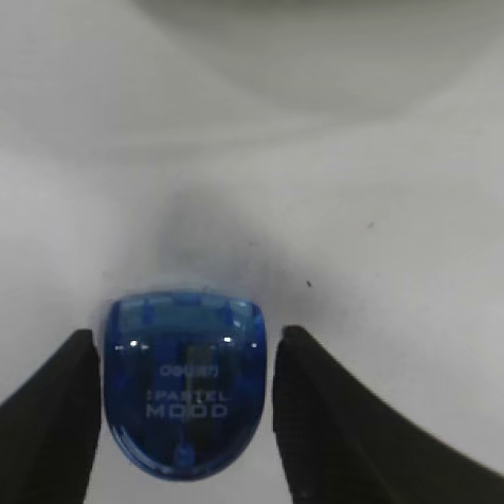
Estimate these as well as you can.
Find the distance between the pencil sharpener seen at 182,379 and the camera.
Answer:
11.4cm
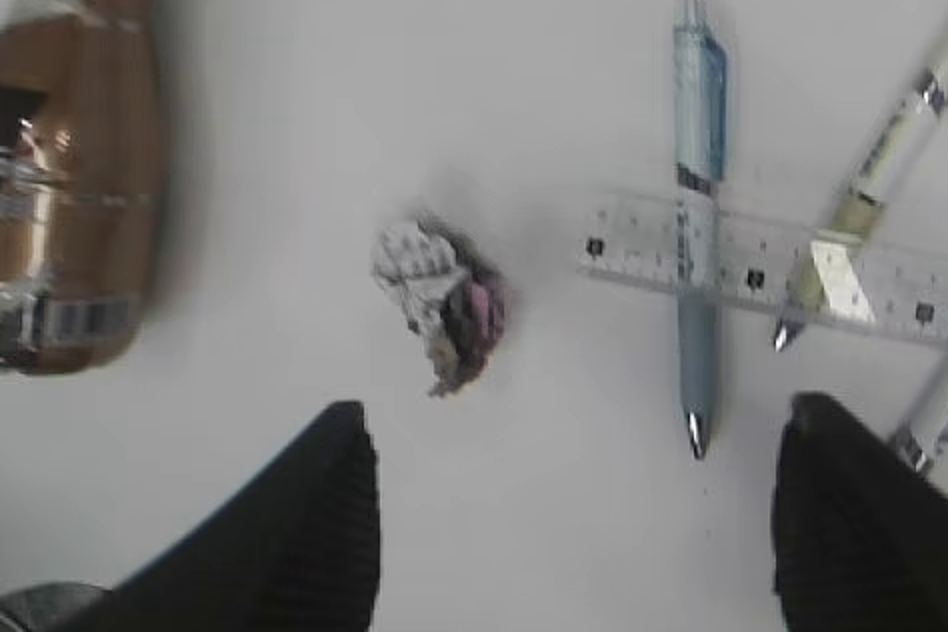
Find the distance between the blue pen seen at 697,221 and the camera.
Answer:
30.2cm
